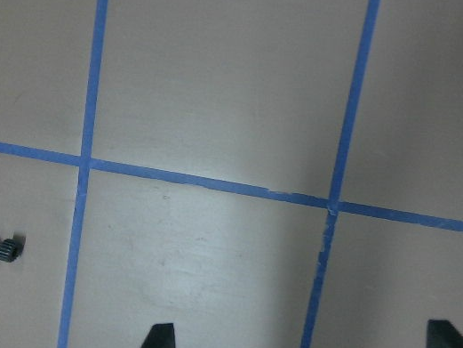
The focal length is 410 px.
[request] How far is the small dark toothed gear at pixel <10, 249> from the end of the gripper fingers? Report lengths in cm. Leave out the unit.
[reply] 34.8
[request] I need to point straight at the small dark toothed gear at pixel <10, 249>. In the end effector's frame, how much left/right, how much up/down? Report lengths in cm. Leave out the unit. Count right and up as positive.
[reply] (-25.9, -3.3)
